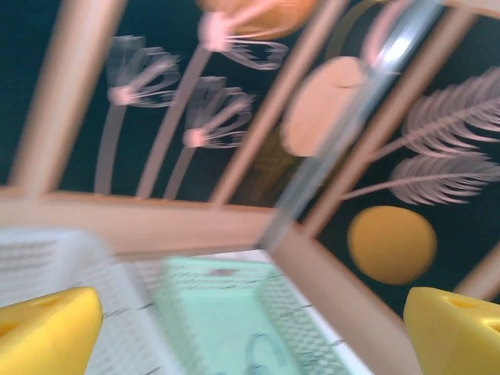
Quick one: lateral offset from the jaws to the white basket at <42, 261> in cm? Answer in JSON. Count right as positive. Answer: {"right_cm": -26.0}
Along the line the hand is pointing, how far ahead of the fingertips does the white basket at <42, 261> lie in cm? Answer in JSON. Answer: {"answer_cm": 23.2}
